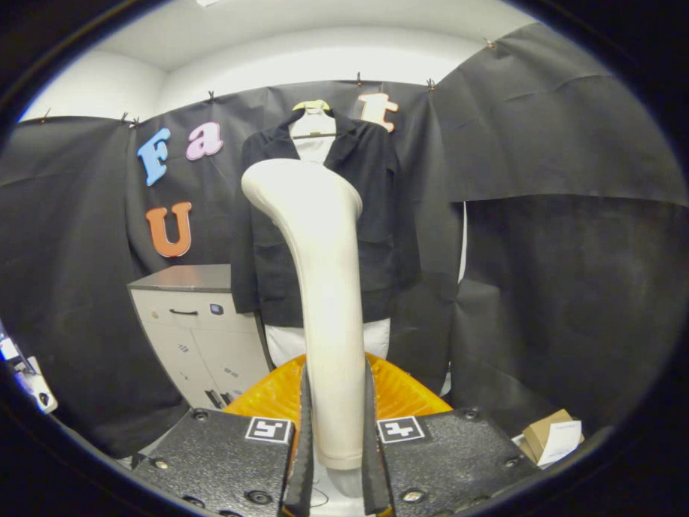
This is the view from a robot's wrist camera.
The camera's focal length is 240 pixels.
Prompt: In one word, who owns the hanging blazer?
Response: Unknown

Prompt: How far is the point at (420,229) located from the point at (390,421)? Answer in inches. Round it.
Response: I get 43 inches.

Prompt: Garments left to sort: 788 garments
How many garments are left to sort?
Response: There are 788 garments left to sort.

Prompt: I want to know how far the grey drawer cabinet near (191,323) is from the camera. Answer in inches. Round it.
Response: Around 25 inches.

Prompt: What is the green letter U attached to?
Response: The U is orange, on a black curtain.

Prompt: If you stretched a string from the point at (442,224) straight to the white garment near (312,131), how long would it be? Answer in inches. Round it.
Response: My estimate is 30 inches.

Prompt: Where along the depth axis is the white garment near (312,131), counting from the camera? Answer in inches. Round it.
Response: Somewhere near 23 inches.

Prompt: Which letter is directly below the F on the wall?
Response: The letter U

